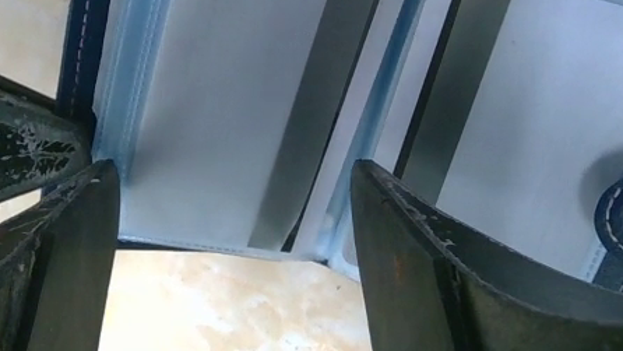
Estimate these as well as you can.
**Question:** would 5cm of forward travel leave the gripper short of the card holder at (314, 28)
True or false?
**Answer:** false

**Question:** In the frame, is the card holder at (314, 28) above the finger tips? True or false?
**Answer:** True.

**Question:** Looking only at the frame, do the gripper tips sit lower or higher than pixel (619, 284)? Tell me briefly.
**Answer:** In the frame, the gripper tips appear higher than pixel (619, 284).

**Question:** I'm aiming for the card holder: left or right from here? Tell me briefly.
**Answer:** From what I can see, right.

